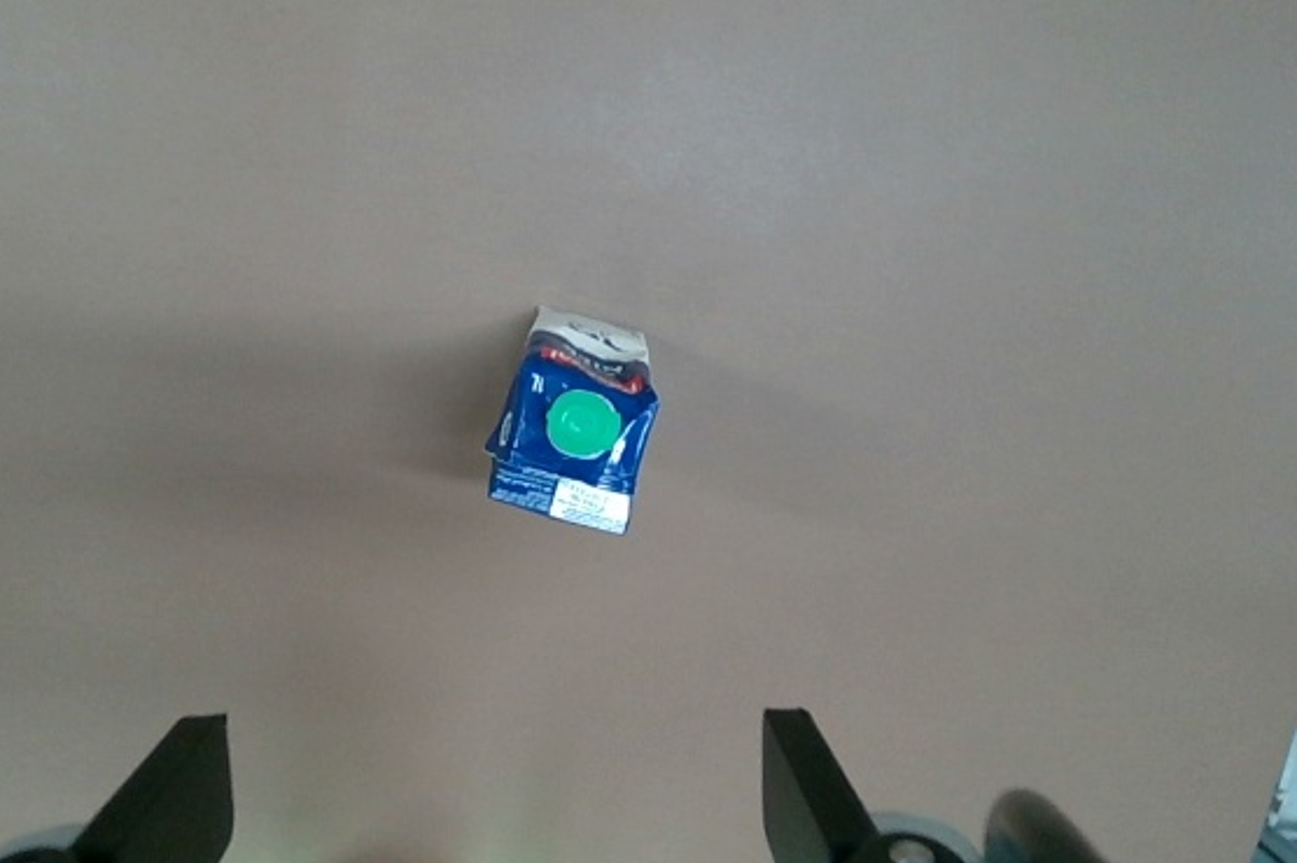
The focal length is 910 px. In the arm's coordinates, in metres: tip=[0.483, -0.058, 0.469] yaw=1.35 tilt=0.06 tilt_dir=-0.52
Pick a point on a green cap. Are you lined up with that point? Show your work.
Green cap: pixel (584, 428)
Going straight down, the gripper lands at: (538, 421)
Offset right in the image ~ 0.022 m
Offset up in the image ~ -0.003 m
Image right, in the arm's axes = (cos(yaw), sin(yaw)) = (cos(1.35), sin(1.35)) = (0.219, 0.976)
Image up, in the arm's axes = (-sin(yaw), cos(yaw)) = (-0.976, 0.219)
Move = offset right * image right + offset up * image up = 0.022 * (0.219, 0.976) + (-0.003) * (-0.976, 0.219) = (0.008, 0.021) m
Goal = tip + move = (0.483, -0.058) + (0.008, 0.021) = (0.491, -0.037) m
Distance to move = sqrt(0.008**2 + 0.021**2) = 0.022 m
Lined up (within 0.02 m)? 0.022 >= 0.02, so no
